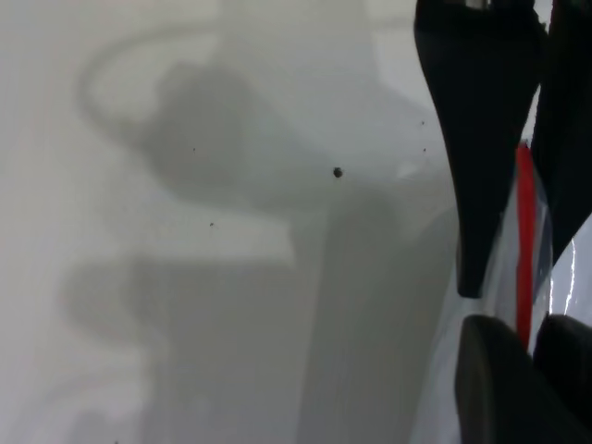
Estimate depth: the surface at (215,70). 243 millimeters
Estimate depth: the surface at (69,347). 218 millimeters
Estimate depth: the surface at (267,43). 250 millimeters
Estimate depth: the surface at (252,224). 240 millimeters
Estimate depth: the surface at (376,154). 257 millimeters
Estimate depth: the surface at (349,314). 245 millimeters
